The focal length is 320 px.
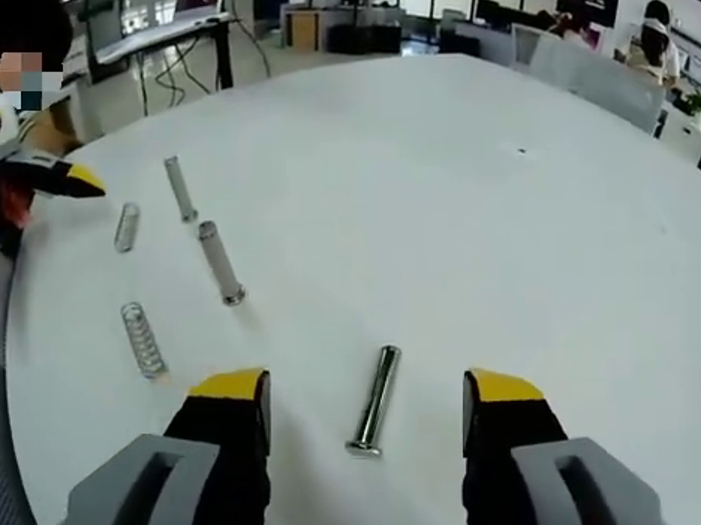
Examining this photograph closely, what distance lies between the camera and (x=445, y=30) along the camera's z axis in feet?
11.16

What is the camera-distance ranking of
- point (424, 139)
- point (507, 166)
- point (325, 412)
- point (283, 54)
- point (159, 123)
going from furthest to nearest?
point (283, 54)
point (159, 123)
point (424, 139)
point (507, 166)
point (325, 412)

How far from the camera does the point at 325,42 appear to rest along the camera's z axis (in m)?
3.82

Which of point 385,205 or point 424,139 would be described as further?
point 424,139

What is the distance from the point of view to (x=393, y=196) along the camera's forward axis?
0.27 metres

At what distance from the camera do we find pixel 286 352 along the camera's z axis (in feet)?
0.55

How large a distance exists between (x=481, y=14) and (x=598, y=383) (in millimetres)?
4860

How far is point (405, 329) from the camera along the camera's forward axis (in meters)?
0.18

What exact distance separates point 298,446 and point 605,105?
108.6cm

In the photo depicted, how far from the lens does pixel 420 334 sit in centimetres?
17.5

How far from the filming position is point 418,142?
347 millimetres

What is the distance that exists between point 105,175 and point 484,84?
733mm

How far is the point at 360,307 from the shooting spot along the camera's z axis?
0.619 feet

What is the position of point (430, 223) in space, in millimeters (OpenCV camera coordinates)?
(63, -30, 243)

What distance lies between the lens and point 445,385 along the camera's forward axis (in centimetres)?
15.3

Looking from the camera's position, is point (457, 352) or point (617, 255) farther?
point (617, 255)

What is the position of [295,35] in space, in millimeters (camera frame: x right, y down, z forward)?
(-831, -3337, 3766)

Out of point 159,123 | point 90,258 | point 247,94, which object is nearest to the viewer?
point 90,258

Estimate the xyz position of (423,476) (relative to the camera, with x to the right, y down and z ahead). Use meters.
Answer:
(0.033, 0.100, 0.120)

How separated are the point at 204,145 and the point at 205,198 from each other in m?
0.13

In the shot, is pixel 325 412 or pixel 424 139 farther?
pixel 424 139

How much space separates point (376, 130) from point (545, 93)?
0.60 metres

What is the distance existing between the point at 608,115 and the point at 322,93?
769 mm
